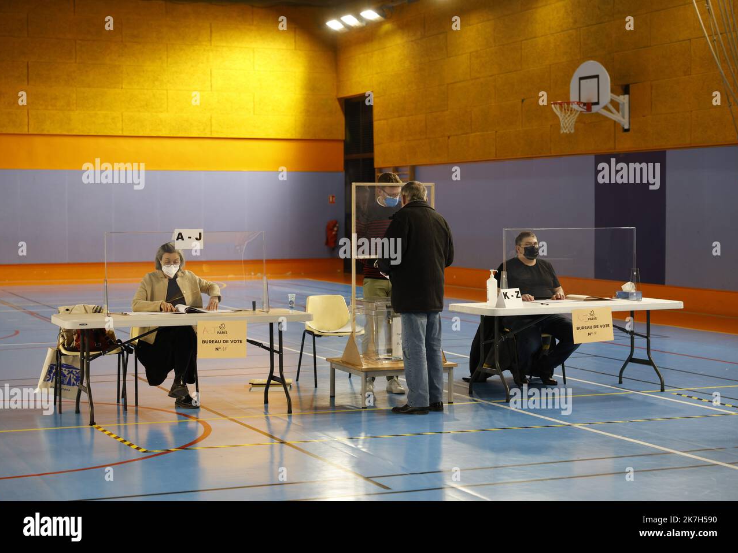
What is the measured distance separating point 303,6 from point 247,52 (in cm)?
209

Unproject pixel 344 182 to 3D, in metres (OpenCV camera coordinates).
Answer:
(-0.66, -2.59, 25.42)

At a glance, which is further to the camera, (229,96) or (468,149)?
(229,96)

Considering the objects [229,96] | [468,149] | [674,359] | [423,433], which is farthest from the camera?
[229,96]

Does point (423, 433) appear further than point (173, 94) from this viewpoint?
No

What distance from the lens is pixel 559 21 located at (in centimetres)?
1707

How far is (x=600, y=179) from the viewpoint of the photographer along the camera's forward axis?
16.4 meters

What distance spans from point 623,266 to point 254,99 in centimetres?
1659

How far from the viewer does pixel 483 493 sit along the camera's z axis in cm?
511

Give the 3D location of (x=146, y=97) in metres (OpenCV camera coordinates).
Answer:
(-5.48, -4.40, 22.84)

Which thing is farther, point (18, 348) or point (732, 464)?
point (18, 348)

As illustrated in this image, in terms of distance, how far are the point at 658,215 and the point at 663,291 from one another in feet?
4.14

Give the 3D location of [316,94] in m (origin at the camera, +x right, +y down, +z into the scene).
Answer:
(-1.41, -4.90, 24.94)

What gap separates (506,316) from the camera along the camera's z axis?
8420 millimetres

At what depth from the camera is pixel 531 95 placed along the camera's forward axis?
17824 mm

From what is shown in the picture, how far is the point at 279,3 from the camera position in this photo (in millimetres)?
24097

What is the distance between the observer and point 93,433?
6663 millimetres

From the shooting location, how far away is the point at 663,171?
15.2m

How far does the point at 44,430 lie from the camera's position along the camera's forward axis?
22.1 feet

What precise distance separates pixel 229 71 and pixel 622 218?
11.9 meters

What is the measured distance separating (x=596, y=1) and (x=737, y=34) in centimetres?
496

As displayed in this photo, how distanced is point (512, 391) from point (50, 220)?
16563 millimetres

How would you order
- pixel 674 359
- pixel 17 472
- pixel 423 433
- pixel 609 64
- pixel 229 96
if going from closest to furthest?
pixel 17 472, pixel 423 433, pixel 674 359, pixel 609 64, pixel 229 96
